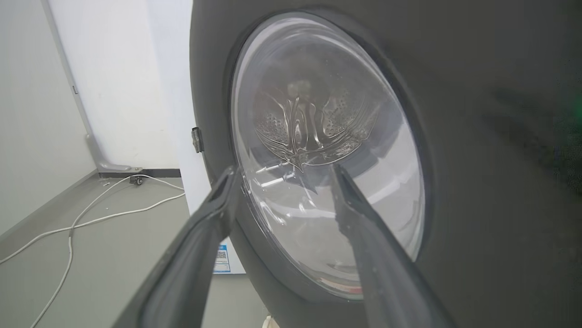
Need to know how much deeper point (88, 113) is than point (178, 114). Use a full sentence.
Point (88, 113) is farther from the camera than point (178, 114) by 56.9 centimeters.
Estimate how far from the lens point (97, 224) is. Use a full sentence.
Relative to the camera, point (97, 224) sits at a depth of 84.5 centimeters.
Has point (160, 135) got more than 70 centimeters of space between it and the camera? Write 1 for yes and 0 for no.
1
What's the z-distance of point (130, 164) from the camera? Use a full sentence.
The camera is separated from point (130, 164) by 111.2 centimeters.
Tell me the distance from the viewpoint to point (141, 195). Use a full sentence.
The distance from the camera to point (141, 195) is 101.9 centimeters.
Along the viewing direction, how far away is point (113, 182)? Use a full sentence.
Seen from the camera, point (113, 182) lies at a depth of 110.3 centimeters.
